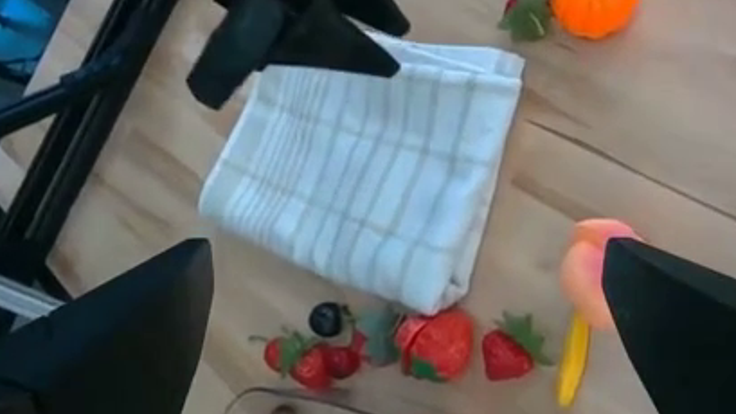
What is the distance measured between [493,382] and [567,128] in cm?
17.2

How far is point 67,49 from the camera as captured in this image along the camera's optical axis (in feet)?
2.23

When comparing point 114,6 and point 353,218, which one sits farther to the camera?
point 114,6

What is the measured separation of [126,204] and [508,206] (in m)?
0.39

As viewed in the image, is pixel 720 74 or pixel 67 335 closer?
pixel 67 335

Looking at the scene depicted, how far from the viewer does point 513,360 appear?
0.36m

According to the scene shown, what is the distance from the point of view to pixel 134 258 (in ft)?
1.89

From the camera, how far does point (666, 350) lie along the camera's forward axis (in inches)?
3.59

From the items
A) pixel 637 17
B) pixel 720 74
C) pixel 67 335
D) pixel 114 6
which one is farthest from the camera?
pixel 114 6

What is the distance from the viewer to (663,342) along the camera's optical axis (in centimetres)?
9.2

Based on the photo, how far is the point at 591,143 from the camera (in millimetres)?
374

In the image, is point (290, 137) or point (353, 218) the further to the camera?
point (290, 137)

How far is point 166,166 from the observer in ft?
1.88

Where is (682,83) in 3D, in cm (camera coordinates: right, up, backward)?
(19.3, 7.5, -35.2)

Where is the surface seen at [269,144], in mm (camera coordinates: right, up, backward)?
(-82, 52, -483)

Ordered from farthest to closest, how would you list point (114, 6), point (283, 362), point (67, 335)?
point (114, 6)
point (283, 362)
point (67, 335)

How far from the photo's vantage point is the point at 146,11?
59.7cm

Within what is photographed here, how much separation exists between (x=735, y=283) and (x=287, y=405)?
40.9 cm

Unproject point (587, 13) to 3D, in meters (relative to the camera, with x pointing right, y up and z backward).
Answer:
(0.136, 0.120, -0.355)

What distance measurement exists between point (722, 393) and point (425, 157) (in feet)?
1.07

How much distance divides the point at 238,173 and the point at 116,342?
1.401ft

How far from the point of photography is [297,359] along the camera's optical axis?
0.44m

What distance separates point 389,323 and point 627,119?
0.20 meters
